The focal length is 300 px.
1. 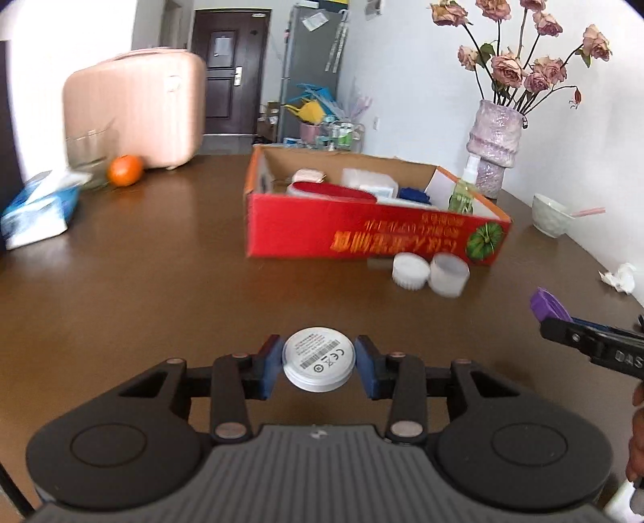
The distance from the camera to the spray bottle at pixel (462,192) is 371 millimeters.
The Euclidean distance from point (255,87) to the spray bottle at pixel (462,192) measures 4559 millimeters.
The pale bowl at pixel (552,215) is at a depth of 491 millimeters.
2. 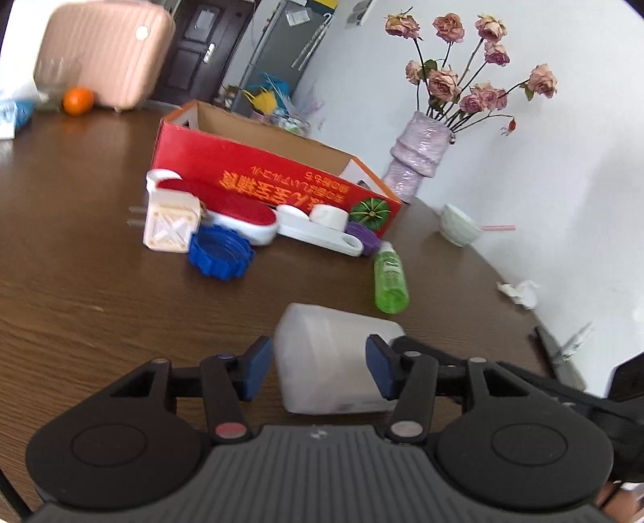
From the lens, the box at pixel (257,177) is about 331 millimeters away.
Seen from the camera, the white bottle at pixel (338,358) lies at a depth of 152 millimeters.
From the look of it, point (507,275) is 648 millimeters from the camera.
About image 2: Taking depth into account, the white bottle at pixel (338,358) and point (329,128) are 1906 millimeters apart.
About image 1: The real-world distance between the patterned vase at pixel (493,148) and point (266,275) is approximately 616 millimeters.
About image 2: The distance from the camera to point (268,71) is 2516 millimeters.
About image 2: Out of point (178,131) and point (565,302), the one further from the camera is point (565,302).
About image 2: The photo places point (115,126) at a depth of 382 millimeters.
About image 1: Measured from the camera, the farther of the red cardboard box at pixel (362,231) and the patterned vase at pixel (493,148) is the patterned vase.
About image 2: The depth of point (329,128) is 1799 millimeters.
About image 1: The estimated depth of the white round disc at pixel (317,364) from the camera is 132 millimeters.
